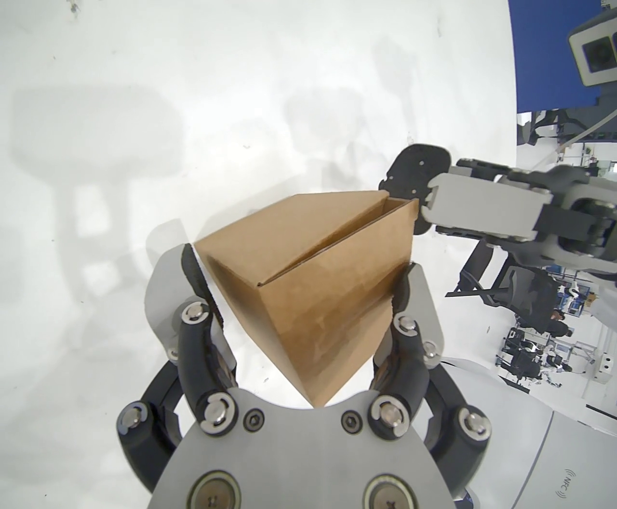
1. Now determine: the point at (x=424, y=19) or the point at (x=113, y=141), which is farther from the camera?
The point at (x=424, y=19)
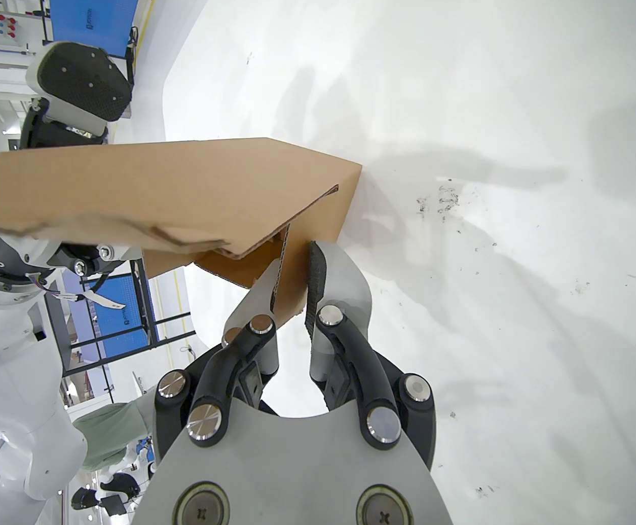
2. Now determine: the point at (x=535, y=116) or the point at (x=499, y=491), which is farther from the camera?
The point at (x=499, y=491)
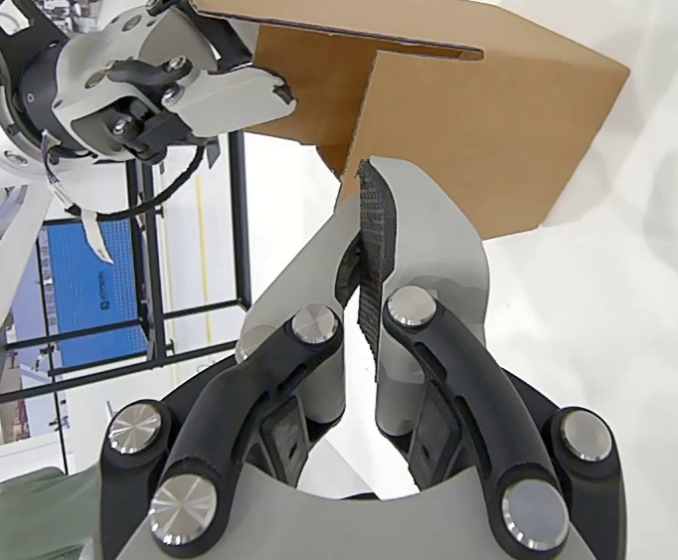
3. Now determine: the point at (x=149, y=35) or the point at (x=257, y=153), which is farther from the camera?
The point at (x=257, y=153)
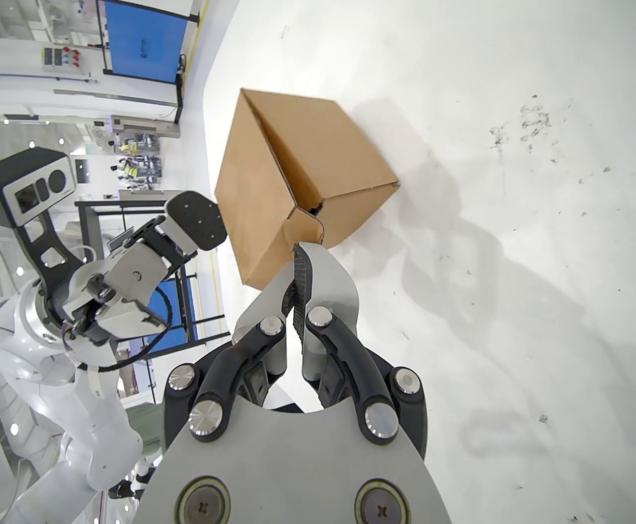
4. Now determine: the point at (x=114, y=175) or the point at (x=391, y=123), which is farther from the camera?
The point at (x=114, y=175)
